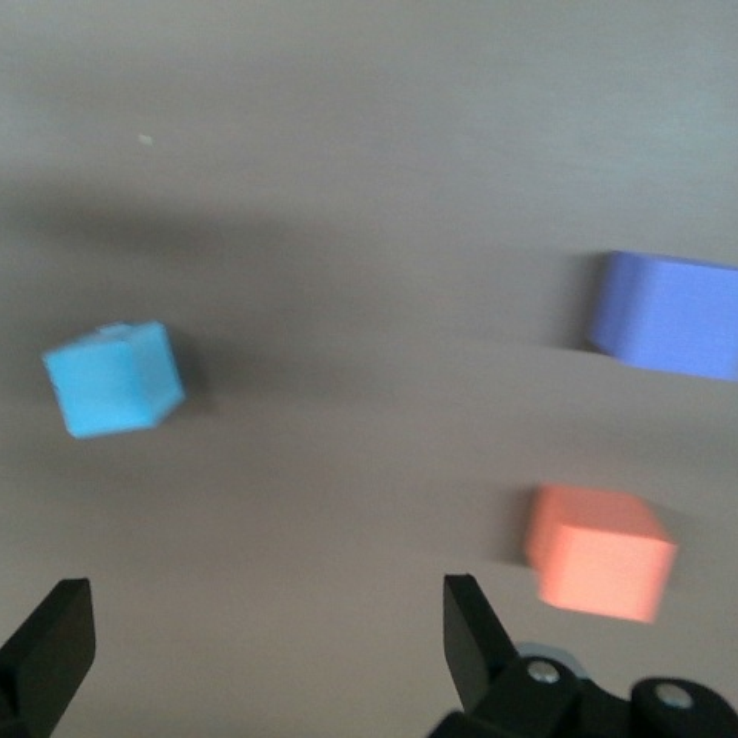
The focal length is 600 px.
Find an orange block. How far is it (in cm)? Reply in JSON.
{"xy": [597, 551], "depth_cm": 37.4}
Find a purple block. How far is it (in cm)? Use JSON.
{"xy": [681, 315], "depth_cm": 32.1}
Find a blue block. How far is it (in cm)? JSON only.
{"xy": [116, 380], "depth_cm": 37.8}
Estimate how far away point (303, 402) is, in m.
0.439
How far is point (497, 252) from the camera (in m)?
0.383
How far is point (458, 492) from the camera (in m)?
0.440
